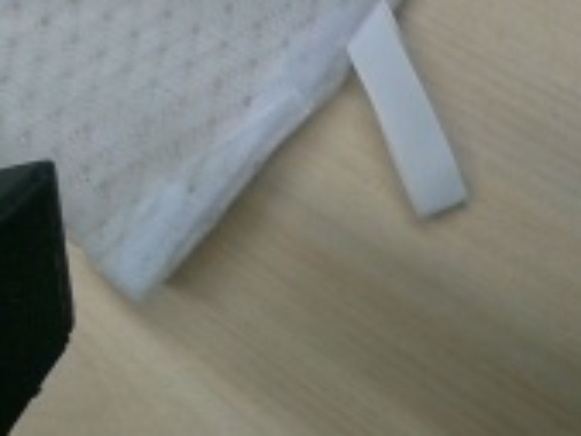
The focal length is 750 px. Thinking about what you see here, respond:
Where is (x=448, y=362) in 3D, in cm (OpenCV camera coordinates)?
(3.0, 2.7, 14.2)

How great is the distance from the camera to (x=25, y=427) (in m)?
0.157

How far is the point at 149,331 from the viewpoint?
154 millimetres

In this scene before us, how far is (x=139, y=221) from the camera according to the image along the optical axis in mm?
153

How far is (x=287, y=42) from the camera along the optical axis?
6.04 inches

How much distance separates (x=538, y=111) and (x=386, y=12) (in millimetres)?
37

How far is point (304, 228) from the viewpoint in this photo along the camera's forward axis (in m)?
0.151

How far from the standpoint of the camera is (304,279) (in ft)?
0.488

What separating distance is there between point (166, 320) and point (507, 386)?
67mm

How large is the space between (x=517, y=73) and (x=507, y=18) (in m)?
0.012

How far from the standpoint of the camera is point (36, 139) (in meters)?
0.158

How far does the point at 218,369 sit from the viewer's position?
0.497ft

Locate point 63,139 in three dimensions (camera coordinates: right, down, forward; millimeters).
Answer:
(-46, -16, 157)

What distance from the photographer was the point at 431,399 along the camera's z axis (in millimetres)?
142

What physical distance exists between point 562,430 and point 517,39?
0.250 feet

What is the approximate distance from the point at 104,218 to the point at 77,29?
4.0 centimetres

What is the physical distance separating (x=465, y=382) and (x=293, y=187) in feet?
0.165

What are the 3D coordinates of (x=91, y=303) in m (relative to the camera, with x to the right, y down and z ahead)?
(-0.040, 0.017, 0.158)
